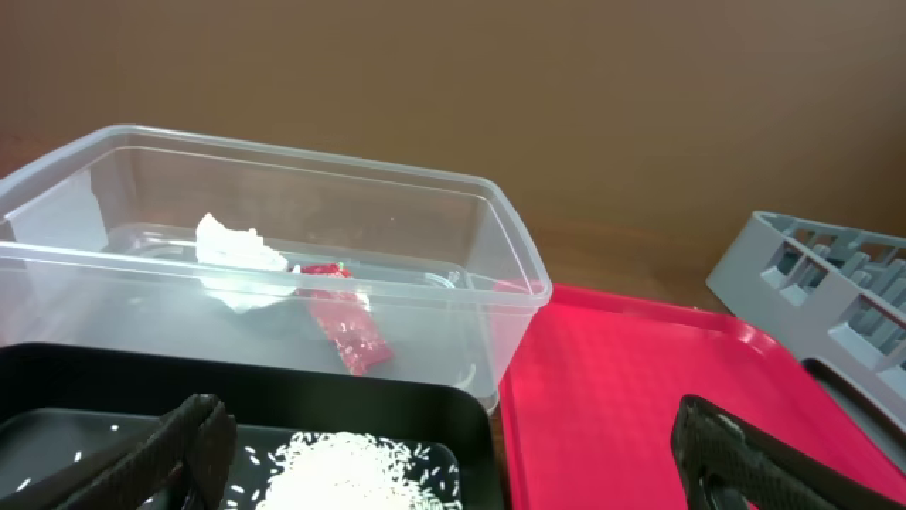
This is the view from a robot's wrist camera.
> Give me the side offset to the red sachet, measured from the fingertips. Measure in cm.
Left: 6.4 centimeters
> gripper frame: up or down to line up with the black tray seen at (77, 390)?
Down
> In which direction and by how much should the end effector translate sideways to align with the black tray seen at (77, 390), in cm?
Left: 20.5 centimeters
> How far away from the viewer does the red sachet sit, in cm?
Approximately 25.3 centimeters
